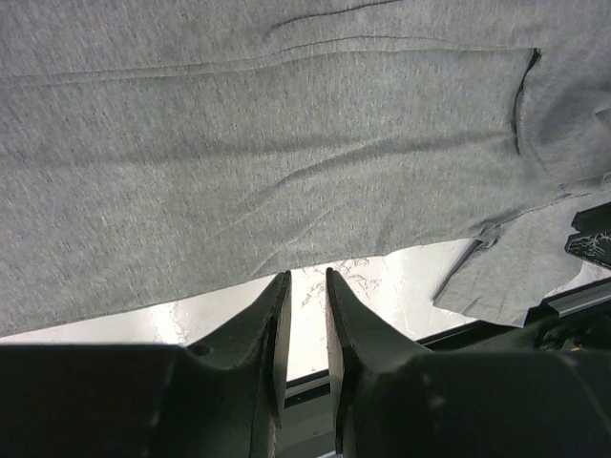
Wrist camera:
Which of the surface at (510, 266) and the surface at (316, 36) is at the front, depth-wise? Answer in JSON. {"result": "surface at (316, 36)"}
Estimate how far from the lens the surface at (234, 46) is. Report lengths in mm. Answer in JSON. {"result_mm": 187}
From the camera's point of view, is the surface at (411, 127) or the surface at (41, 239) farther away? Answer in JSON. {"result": "surface at (411, 127)"}
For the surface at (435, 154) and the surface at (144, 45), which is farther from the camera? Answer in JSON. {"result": "surface at (435, 154)"}
